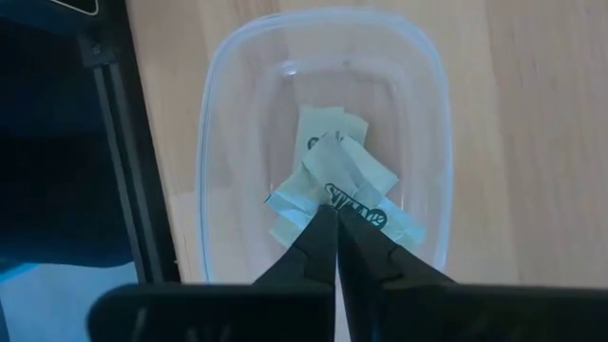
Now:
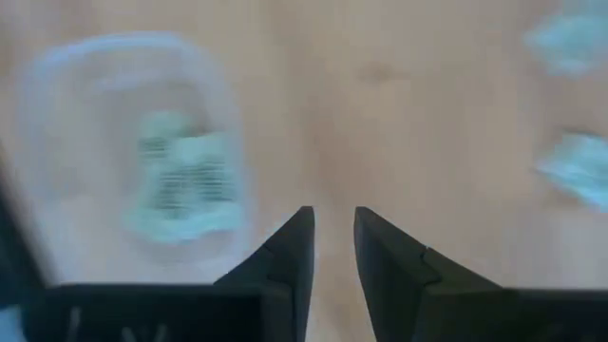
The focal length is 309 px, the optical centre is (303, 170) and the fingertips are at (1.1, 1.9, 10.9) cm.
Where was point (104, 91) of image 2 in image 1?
[279, 74]
